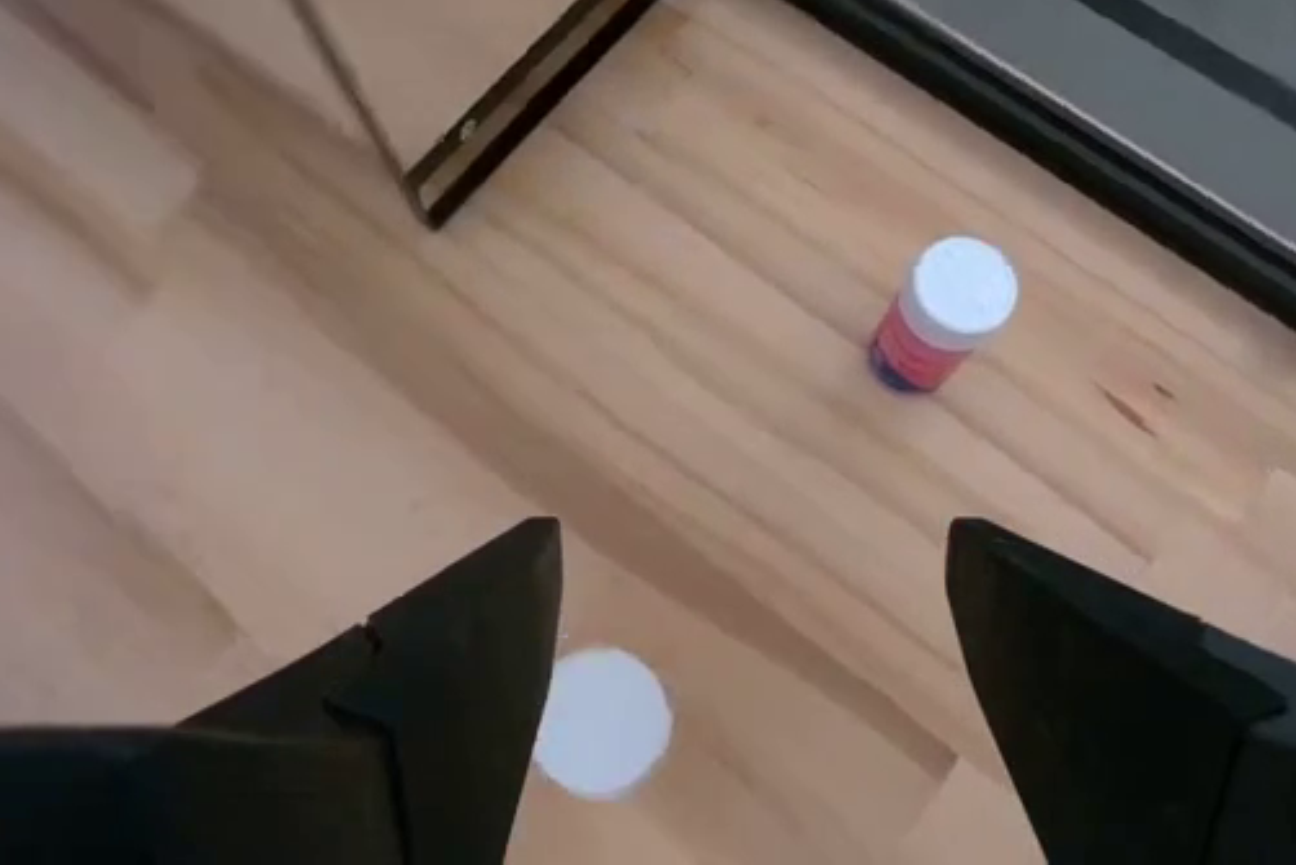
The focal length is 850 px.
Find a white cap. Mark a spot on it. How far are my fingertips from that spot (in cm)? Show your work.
Where the fingertips would meet: at (766, 546), depth ~ 10.9 cm
White cap: at (959, 298), depth ~ 30.1 cm
Forward = object depth - fingertip depth = 30.1 - 10.9 = 19.2 cm
Right of the fingertips ~ 8.8 cm
Down from the fingertips ~ -5.6 cm
Distance = sqrt(forward**2 + right**2 + down**2) = sqrt(19.2**2 + 8.8**2 + (-5.6)**2) = 21.9 cm
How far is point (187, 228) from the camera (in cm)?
39.1
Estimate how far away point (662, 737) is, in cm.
26.9
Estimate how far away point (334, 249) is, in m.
0.389
